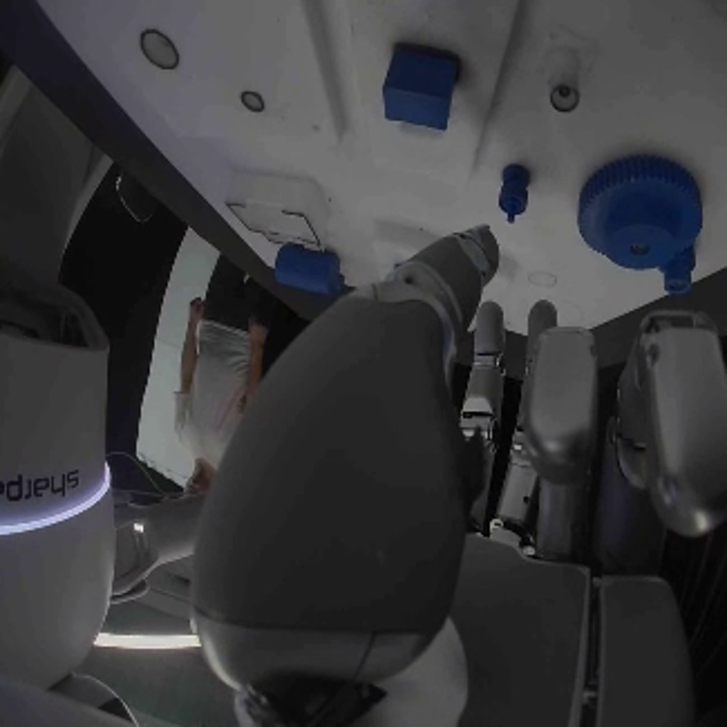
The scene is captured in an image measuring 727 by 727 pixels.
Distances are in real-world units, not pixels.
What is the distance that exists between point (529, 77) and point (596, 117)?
0.028 metres

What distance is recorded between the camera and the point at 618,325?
0.207m

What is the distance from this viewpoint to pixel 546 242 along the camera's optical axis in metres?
0.153

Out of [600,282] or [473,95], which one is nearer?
[473,95]

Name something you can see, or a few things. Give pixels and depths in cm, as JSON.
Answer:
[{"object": "gear", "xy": [638, 209], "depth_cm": 8.0}, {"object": "small blue peg", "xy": [515, 186], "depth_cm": 11.4}]

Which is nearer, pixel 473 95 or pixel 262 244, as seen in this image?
pixel 473 95

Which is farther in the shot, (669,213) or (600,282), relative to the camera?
(600,282)

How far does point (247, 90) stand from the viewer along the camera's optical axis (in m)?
0.112

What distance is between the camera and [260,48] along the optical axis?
9.0 centimetres

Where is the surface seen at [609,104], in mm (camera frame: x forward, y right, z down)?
(64, 80, -73)

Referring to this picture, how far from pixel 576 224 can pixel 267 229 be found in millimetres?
214

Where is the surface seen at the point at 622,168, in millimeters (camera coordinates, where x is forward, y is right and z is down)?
(79, 99, -64)

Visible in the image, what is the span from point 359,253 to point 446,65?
0.197m

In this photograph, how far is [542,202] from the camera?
12.6 cm

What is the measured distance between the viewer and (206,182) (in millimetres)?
221

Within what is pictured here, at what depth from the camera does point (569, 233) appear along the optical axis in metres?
0.136

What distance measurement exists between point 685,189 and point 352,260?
0.261 m

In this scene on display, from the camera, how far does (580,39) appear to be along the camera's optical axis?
0.174 feet
